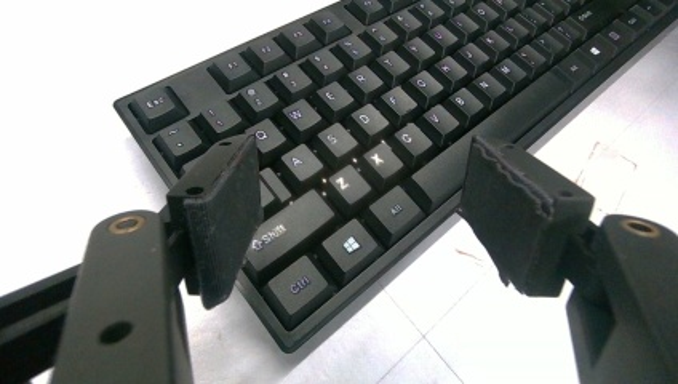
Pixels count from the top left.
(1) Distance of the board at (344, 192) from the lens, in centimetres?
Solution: 13.8 centimetres
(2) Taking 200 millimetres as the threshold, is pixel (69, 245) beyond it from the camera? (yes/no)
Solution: no
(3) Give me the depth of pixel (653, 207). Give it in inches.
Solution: 7.0 inches
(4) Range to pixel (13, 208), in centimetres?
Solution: 13.8 centimetres
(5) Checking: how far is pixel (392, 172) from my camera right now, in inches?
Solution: 5.7 inches
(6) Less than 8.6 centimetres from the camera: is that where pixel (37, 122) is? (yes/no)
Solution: no
